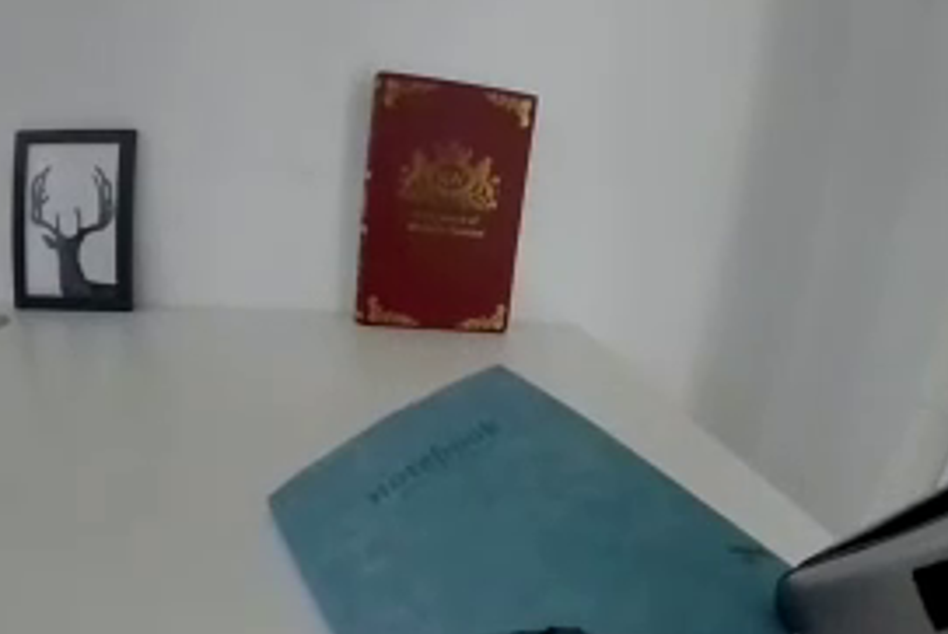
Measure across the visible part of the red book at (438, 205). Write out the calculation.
True size ≈ 16.7 cm
Edge pixels: (367, 196), (519, 217)
Apparent size = √((519 − 367)² + (217 − 196)²) = 153 px
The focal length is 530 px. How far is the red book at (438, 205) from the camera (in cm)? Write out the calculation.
Depth = focal length × true size ÷ apparent size = 530 × 16.7 ÷ 153 = 57.8 cm
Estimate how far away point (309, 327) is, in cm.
53.8
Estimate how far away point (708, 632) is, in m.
0.17
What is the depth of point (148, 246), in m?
0.52
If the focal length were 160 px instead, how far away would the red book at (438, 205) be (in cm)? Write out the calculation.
Depth = focal length × true size ÷ apparent size = 160 × 16.7 ÷ 153 = 17.5 cm
